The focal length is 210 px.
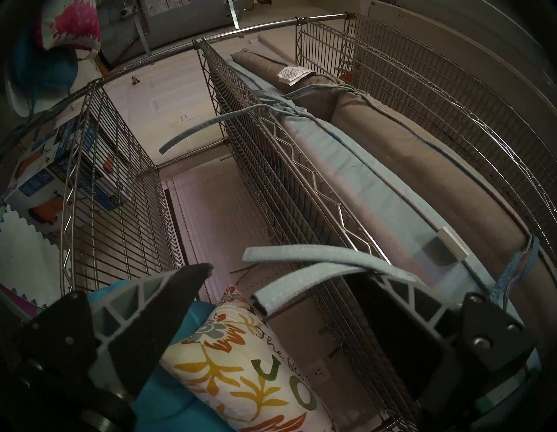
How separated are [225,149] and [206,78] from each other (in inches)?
15.77

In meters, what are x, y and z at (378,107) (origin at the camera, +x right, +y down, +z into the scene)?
(0.195, -0.195, 0.373)

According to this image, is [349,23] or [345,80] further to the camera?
[345,80]

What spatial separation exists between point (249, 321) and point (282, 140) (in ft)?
0.923

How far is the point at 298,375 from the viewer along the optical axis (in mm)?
282

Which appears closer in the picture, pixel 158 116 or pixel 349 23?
pixel 349 23

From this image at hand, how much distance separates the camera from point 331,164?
1.013 ft

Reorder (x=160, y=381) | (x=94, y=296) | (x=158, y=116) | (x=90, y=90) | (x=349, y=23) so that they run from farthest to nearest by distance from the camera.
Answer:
(x=158, y=116) → (x=349, y=23) → (x=90, y=90) → (x=94, y=296) → (x=160, y=381)

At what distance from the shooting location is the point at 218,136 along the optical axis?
110.5 centimetres

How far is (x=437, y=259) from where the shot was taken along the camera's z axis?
21.2 centimetres

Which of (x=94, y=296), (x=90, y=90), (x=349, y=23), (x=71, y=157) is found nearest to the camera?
(x=94, y=296)

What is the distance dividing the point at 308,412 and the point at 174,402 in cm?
15.7

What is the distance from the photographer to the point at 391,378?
0.335 meters

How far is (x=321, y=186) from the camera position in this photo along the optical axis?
0.281m

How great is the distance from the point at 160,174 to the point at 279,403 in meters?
1.044

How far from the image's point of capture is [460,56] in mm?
445

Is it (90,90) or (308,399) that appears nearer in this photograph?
(308,399)

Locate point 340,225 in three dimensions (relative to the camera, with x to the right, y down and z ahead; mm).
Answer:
(79, 17, 250)

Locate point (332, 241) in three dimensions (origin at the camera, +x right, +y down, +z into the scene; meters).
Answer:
(0.088, 0.047, 0.321)

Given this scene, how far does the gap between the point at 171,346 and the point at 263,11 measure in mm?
3166

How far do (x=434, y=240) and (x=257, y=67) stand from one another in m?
0.605

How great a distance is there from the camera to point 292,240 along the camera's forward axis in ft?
2.027

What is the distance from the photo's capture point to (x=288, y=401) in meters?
0.212
